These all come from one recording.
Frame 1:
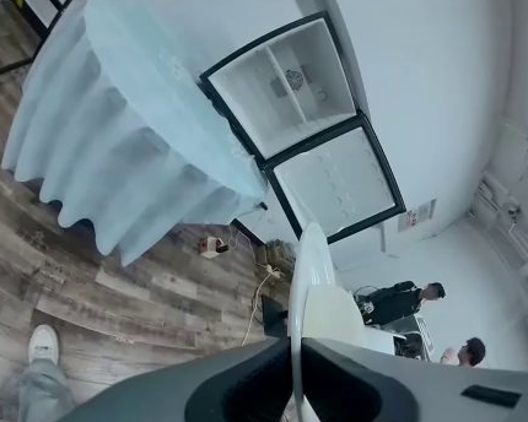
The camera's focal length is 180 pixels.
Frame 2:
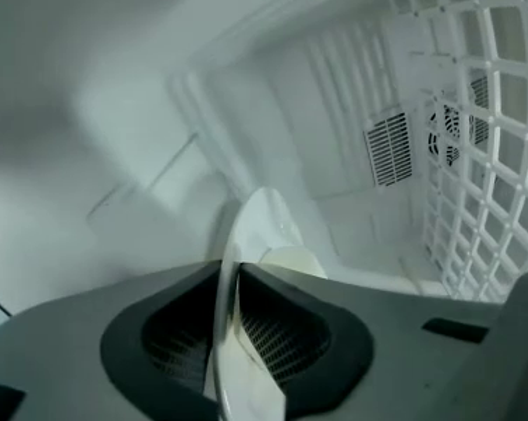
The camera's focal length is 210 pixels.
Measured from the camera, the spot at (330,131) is 0.207 meters away.
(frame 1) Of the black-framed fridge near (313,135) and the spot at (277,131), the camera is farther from the spot at (277,131).
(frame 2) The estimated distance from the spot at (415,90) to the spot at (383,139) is 0.063 meters.
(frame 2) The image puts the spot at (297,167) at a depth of 0.233 meters.
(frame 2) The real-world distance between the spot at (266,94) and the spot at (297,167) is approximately 0.088 meters.
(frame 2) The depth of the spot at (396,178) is 0.244 meters.
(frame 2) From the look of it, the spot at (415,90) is 0.175 meters from the camera.
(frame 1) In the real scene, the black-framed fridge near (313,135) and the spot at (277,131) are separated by 0.250 meters, point to point.
